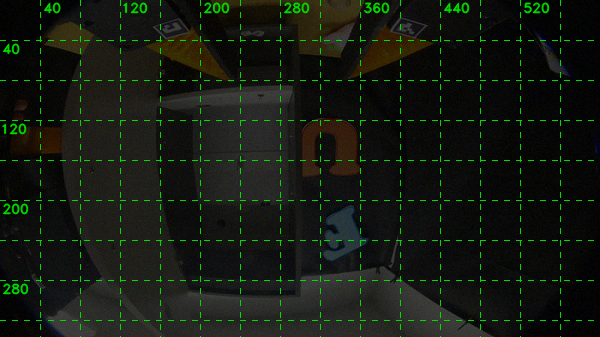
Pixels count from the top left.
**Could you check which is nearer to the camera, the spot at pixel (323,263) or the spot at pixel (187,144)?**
The spot at pixel (187,144)

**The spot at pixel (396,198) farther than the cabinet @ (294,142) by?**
0.539 meters

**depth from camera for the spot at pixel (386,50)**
0.094 meters

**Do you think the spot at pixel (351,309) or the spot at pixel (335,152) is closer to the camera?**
The spot at pixel (335,152)

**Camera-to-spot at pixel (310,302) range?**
1.669 meters

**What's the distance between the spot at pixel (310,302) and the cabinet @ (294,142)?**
2.025 meters

